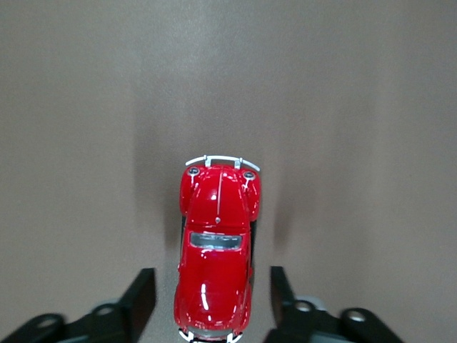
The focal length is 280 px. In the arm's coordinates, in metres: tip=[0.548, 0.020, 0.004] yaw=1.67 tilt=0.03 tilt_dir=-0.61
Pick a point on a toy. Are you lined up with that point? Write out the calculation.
Toy: at (215, 250)
Spot straight below the gripper: (213, 279)
Offset right in the image ≈ 0.004 m
Offset up in the image ≈ 0.029 m
Image right, in the arm's axes = (cos(yaw), sin(yaw)) = (cos(1.67), sin(1.67)) = (-0.099, 0.995)
Image up, in the arm's axes = (-sin(yaw), cos(yaw)) = (-0.995, -0.099)
Move = offset right × image right + offset up × image up = 0.004 × (-0.099, 0.995) + 0.029 × (-0.995, -0.099) = (-0.029, 0.001) m
Goal = tip + move = (0.548, 0.020) + (-0.029, 0.001) = (0.519, 0.021) m
Distance to move = √((-0.029)² + 0.001²) = 0.029 m
Lined up (within 0.02 m)? 0.029 ≥ 0.02, so no
